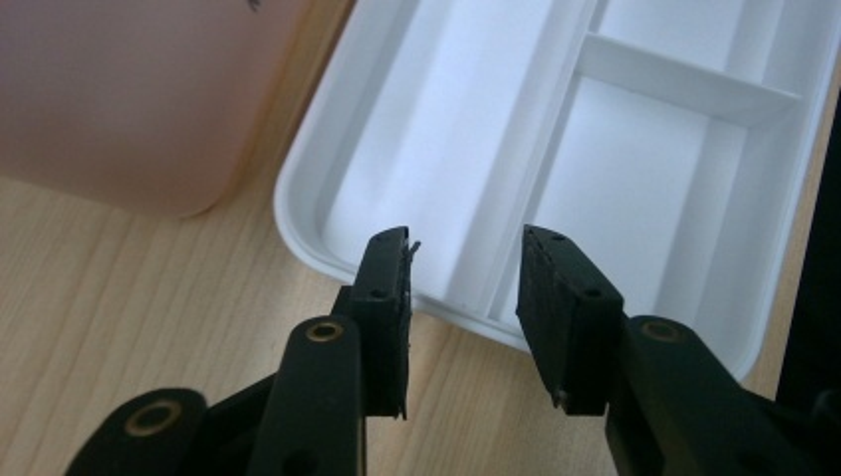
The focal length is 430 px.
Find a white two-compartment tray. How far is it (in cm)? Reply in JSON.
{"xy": [605, 121], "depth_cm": 16.9}
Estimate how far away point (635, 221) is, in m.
0.16
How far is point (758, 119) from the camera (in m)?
0.16
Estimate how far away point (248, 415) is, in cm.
6.3
